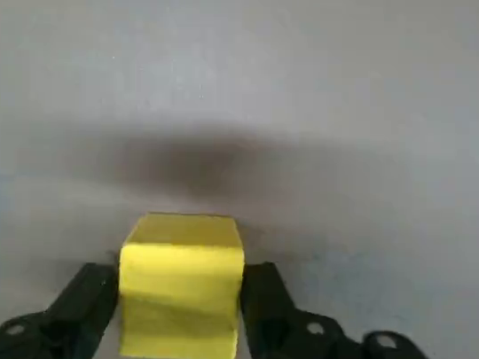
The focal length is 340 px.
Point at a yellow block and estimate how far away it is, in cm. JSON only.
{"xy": [180, 287], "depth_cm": 13.3}
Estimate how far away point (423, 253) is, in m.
0.185
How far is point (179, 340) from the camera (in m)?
0.136
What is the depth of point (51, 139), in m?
0.177
